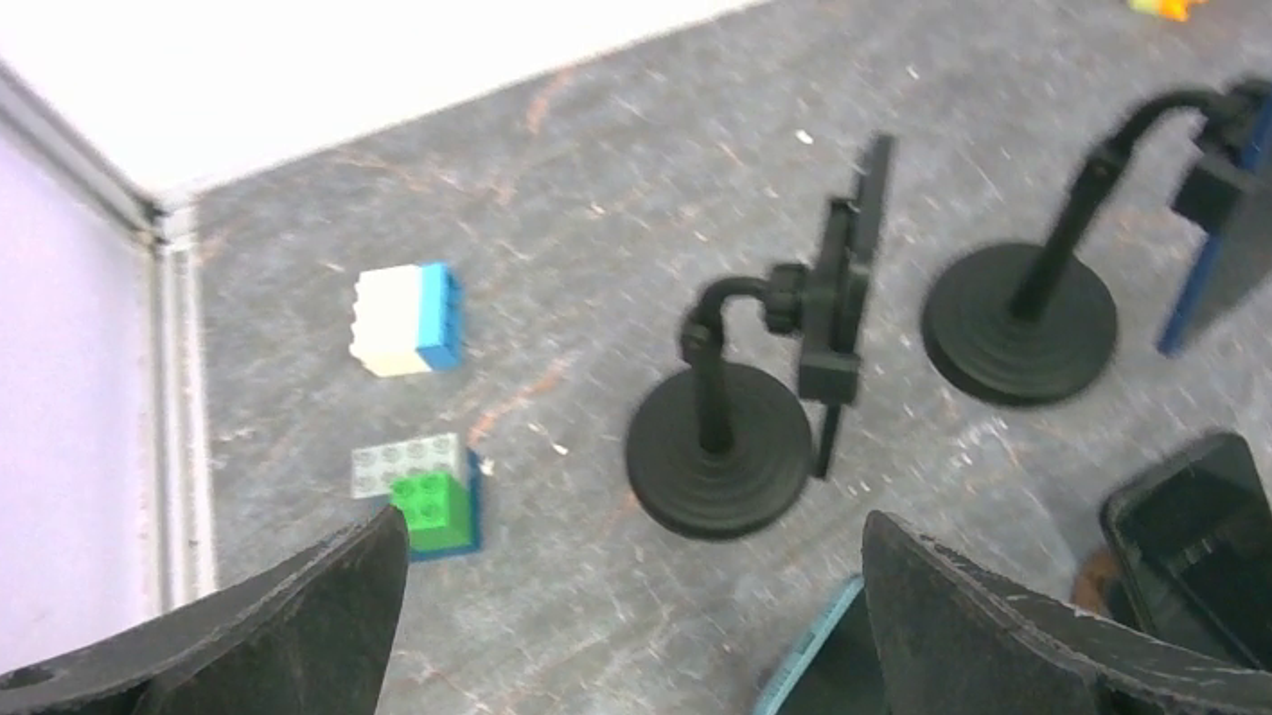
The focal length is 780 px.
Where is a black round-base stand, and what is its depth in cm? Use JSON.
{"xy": [1023, 360], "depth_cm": 45.1}
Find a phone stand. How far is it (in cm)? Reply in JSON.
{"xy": [721, 457], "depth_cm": 45.2}
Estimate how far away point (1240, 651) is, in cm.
34.6
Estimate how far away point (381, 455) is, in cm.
45.6
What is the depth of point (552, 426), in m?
0.494
